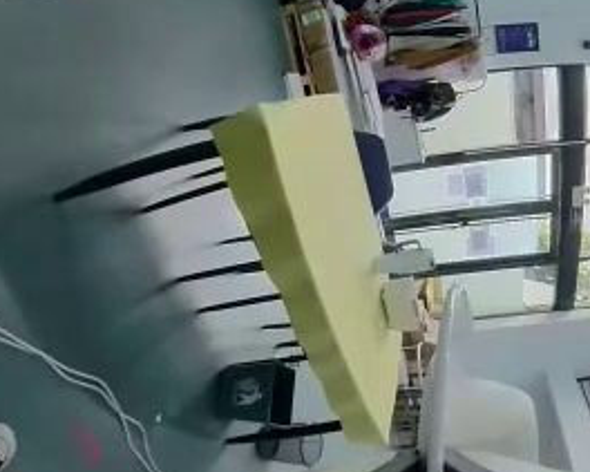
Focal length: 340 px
1. What's the distance from my viewpoint to the yellow table near (293, 236)? [metres] Tell me briefly. It may not be in the frame, in which case answer "None".
0.79 metres from the camera.
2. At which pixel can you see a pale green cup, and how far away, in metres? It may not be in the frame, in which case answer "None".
None
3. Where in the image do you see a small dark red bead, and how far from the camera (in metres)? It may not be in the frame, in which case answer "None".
None
